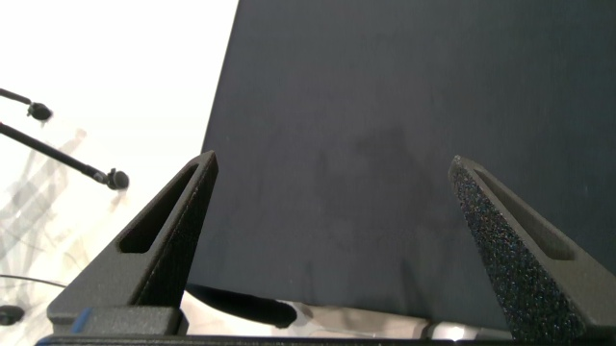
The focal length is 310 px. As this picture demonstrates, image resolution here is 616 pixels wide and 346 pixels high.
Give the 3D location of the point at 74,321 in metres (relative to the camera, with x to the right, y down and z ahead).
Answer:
(-0.046, 0.030, 0.061)

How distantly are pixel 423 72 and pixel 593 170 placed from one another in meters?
0.202

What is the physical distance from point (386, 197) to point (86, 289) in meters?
0.314

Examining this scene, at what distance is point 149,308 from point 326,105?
0.363m

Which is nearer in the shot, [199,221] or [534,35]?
[199,221]

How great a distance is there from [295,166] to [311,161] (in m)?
0.021

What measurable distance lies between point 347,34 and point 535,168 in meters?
0.282

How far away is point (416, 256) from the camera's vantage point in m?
0.324

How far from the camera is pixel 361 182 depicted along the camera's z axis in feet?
1.186

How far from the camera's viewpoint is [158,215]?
0.089m

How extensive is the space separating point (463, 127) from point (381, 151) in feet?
0.313

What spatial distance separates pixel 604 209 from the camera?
0.977ft

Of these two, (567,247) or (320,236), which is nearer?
(567,247)

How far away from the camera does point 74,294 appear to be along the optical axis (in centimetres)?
6.6

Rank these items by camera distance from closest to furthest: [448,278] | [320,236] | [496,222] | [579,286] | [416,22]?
[579,286]
[496,222]
[448,278]
[320,236]
[416,22]

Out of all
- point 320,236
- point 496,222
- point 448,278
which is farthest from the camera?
point 320,236

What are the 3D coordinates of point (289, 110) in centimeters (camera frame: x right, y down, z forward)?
(-2.5, -8.3, 41.3)

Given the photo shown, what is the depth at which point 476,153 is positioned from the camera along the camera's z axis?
34.2cm

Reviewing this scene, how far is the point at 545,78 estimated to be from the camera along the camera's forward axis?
0.350 metres

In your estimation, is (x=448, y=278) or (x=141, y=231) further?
(x=448, y=278)

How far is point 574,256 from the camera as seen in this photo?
0.252ft

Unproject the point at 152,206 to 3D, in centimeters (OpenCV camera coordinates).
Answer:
(-4.4, 1.0, 8.8)

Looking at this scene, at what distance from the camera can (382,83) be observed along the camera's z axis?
15.56 inches
